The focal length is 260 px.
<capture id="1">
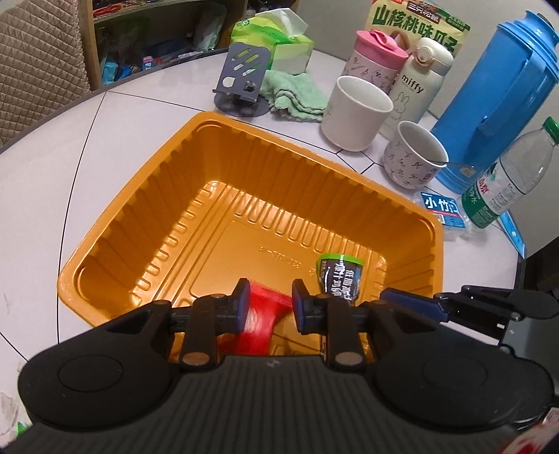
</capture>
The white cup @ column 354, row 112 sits 0.293 m from the camera.
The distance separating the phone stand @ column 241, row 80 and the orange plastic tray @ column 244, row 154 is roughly 0.138 m.
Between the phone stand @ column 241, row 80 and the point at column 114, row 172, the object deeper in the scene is the phone stand @ column 241, row 80.
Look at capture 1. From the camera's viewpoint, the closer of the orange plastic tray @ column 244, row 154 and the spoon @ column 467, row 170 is the orange plastic tray.
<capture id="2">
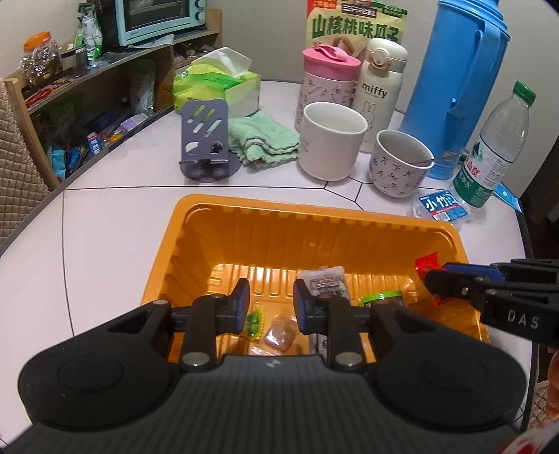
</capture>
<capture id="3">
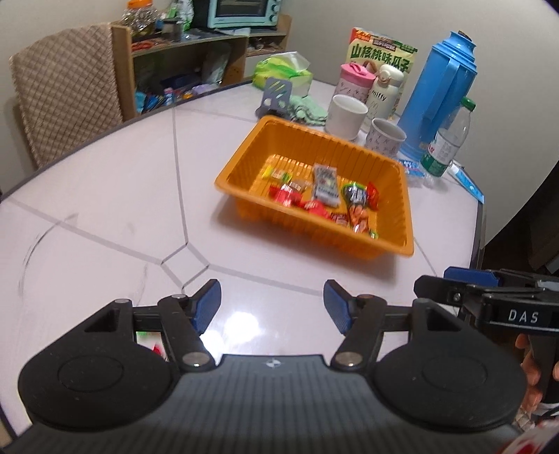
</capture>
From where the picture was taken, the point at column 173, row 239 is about 0.339 m away.
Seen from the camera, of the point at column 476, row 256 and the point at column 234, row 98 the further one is the point at column 234, row 98.
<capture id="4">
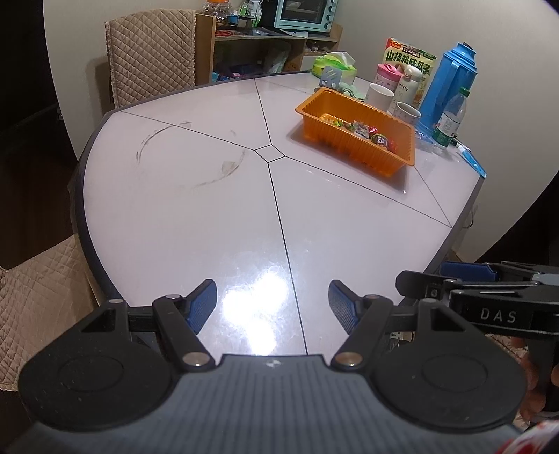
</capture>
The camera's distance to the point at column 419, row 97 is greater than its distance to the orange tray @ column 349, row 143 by 0.293 m.
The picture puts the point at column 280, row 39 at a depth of 1.315 m.
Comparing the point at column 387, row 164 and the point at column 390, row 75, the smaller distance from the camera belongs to the point at column 387, row 164.
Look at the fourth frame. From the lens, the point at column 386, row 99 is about 0.680 m away.
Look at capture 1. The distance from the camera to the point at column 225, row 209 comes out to 0.264 m.
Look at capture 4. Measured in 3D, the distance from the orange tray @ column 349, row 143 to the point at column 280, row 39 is 1.237 m.
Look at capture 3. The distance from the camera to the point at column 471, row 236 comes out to 0.455 m.
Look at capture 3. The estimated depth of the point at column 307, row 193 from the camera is 0.432 m.
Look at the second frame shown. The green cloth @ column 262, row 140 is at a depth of 0.343 m.
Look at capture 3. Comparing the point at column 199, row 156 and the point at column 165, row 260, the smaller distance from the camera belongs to the point at column 165, row 260.
